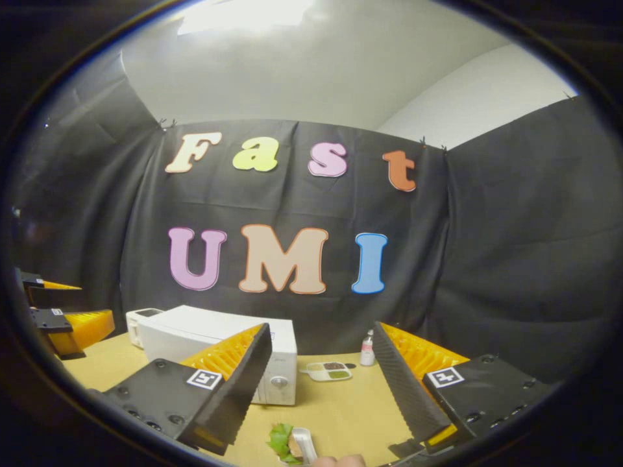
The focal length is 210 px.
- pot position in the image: not in view
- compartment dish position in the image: <329, 370>
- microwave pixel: <212, 337>
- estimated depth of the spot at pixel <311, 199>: 92.1 centimeters
